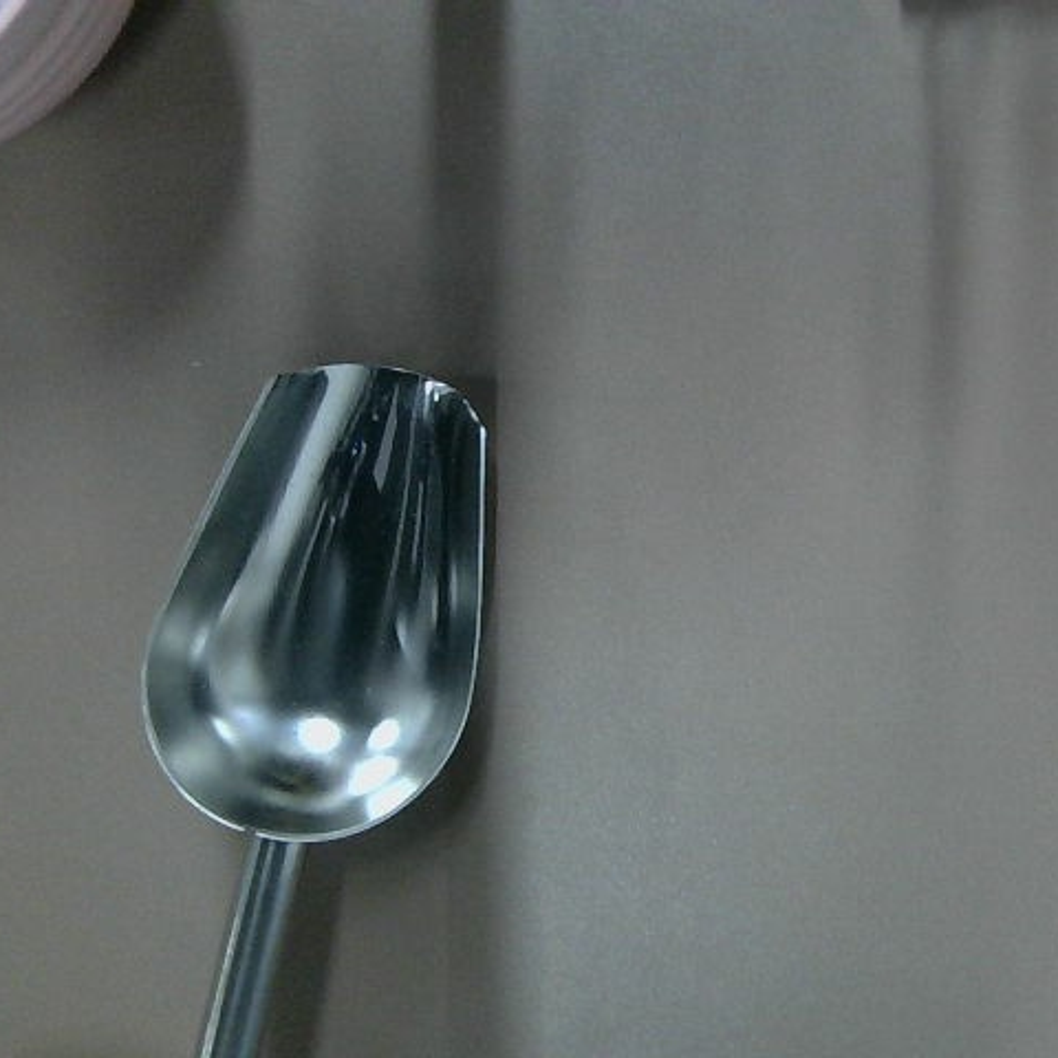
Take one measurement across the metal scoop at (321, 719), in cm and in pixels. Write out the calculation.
True span ≈ 9.5 cm
Opposite edges: (148, 646), (440, 770)
Span in pixels = √((440 − 148)² + (770 − 646)²) = 317 px
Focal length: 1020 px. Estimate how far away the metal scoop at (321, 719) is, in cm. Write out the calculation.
Depth = focal length × true span / span in pixels = 1020 × 9.5 / 317 = 30.6 cm
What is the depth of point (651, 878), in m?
0.355
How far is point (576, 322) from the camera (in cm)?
33.9
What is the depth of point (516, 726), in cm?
34.9
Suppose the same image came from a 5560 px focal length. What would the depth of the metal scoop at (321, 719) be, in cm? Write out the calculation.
Depth = focal length × true span / span in pixels = 5560 × 9.5 / 317 = 166.6 cm
